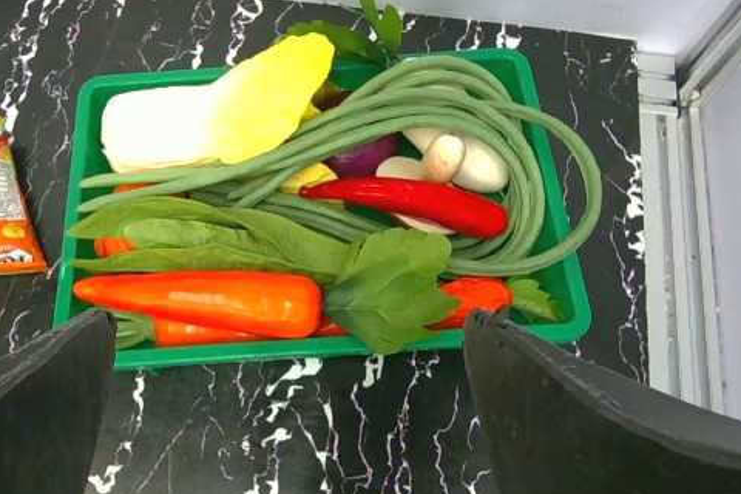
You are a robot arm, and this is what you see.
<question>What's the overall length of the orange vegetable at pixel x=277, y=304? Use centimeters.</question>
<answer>17.6 centimetres</answer>
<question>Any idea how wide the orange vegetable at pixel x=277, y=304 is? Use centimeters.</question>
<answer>3.6 centimetres</answer>
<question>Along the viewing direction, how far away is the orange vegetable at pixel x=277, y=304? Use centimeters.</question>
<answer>40.4 centimetres</answer>
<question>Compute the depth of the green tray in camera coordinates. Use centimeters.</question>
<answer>42.6 centimetres</answer>
